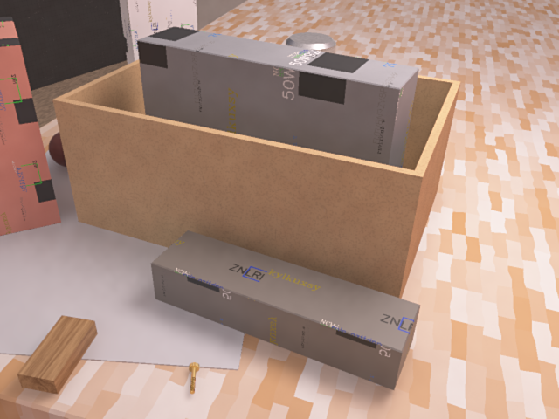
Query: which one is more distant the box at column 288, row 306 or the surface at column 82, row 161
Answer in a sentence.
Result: I think the surface at column 82, row 161.
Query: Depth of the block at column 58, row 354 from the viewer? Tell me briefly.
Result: 0.354 meters or so.
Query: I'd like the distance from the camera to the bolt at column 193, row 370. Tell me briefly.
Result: Looks like 0.357 meters.
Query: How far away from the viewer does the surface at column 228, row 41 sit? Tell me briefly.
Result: Approximately 0.445 meters.
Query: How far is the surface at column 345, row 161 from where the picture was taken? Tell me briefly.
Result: Estimated at 0.364 meters.
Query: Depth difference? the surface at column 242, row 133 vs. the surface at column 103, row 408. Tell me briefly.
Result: Around 0.103 meters deeper.
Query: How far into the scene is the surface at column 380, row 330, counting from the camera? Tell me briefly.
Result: Close to 0.348 meters.
